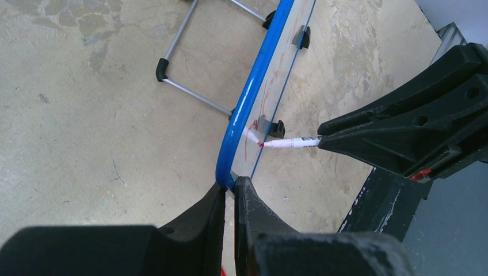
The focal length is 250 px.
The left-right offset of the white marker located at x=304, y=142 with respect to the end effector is 6.2 cm to the right.
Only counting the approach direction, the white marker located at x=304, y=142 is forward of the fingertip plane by 7.4 cm.
